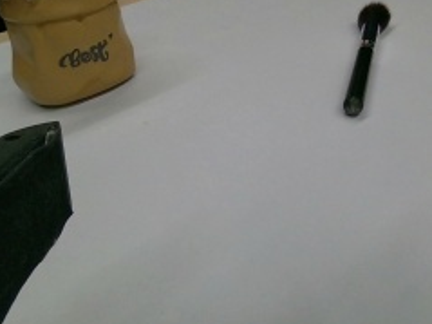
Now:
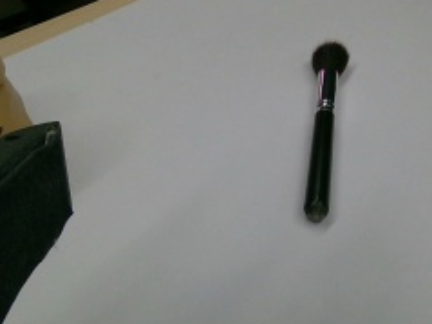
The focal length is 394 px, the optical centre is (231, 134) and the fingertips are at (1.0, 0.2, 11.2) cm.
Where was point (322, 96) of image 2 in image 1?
[364, 39]
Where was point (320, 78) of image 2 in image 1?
[363, 28]
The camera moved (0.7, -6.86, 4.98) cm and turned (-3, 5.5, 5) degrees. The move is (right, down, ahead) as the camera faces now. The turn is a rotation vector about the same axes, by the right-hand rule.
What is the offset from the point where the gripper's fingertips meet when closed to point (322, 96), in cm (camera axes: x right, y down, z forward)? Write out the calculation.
Same point in image 1: (364, 39)
Lens distortion: small
Without the rotation = (364, 39) rotated by (3, -5.5, -5) degrees = (315, 10)
Shift in y = 10 - 96 = -86 px
Pixels from centre = 10 - 134 = -124 px
Depth = (focal length × move down - pixels from centre × move ahead) / shift = (394 × (-6.86) - (-124) × 4.98) / (-86) = (-2702.84 - (-617.52)) / (-86) = -2085.32 / (-86) = 24.2 cm
Right of the camera = (x - centre x) × depth / focal length = (322 - 231) × 24.2 / 394 = 5.6 cm
Down from the camera = (y - centre y) × depth / focal length = (96 - 134) × 24.2 / 394 = -2.3 cm
From the fingertips = (right, down, depth) - fingertips = (5.6, -2.3, 24.2) - (1.0, 0.2, 11.2) = (4.6, -2.5, 13.0) cm
If I closed now, would that point be between the fingertips? no
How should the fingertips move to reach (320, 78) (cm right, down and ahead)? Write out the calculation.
Same point in image 1: (363, 28)
Lens distortion: small
Without the rotation = (363, 28) rotated by (3, -5.5, -5) degrees = (314, -1)
Shift in y = -1 - 78 = -79 px
Pixels from centre = -1 - 134 = -135 px
Depth = (focal length × move down - pixels from centre × move ahead) / shift = (394 × (-6.86) - (-135) × 4.98) / (-79) = (-2702.84 - (-672.3)) / (-79) = -2030.54 / (-79) = 25.7 cm
Right of the camera = (x - centre x) × depth / focal length = (320 - 231) × 25.7 / 394 = 5.8 cm
Down from the camera = (y - centre y) × depth / focal length = (78 - 134) × 25.7 / 394 = -3.7 cm
From the fingertips = (right, down, depth) - fingertips = (5.8, -3.7, 25.7) - (1.0, 0.2, 11.2) = (4.8, -3.9, 14.5) cm
If I closed now, would that point be between the fingertips? no
